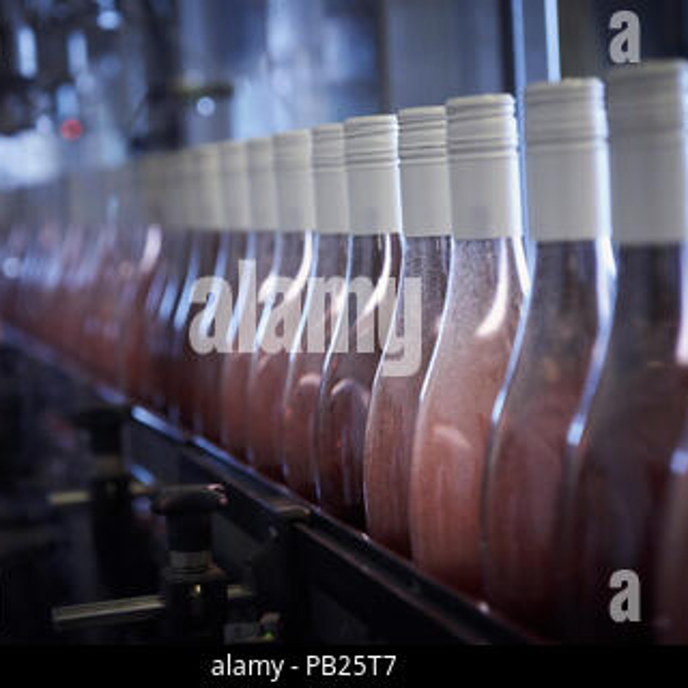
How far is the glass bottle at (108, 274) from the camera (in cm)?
139.7
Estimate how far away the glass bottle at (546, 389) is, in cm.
48.7
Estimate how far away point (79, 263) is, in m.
1.585
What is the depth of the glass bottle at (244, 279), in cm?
85.6
